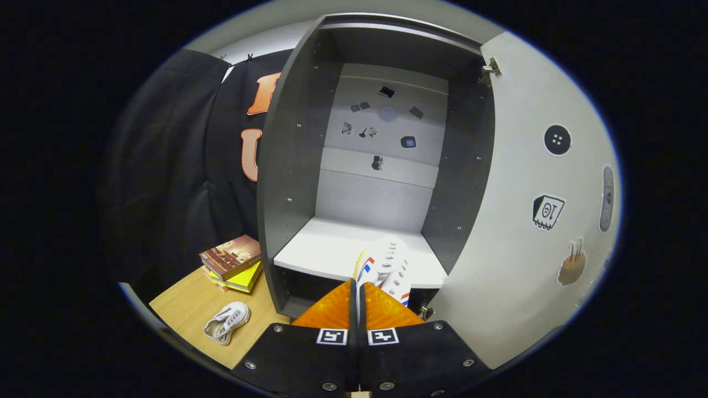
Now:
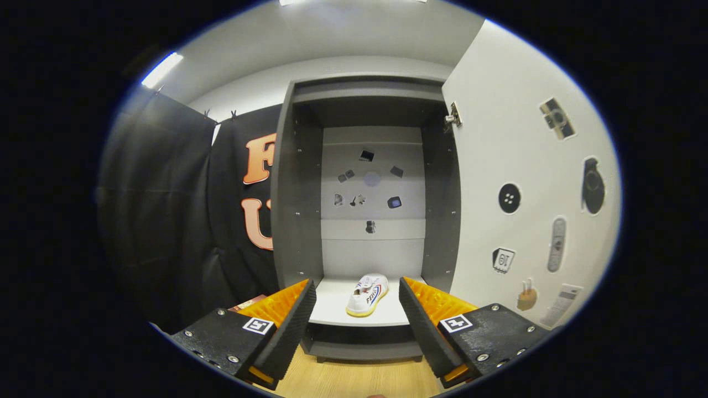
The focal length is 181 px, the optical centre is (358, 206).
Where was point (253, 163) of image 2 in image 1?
[260, 96]
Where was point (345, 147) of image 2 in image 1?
[364, 81]
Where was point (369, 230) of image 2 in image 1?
[375, 166]
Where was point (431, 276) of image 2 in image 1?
[436, 233]
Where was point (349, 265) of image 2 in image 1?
[345, 202]
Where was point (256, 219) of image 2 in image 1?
[254, 149]
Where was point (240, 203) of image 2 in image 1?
[240, 134]
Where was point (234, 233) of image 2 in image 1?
[228, 165]
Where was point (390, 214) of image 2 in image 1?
[402, 153]
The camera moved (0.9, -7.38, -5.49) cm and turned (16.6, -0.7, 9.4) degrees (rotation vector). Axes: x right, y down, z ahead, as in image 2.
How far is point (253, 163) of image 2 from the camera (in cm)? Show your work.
Same point in image 1: (260, 96)
Lens distortion: too large to triangulate
Depth: about 79.2 cm
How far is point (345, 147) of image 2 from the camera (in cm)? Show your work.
Same point in image 1: (364, 81)
Lens distortion: too large to triangulate
Depth: about 58.2 cm
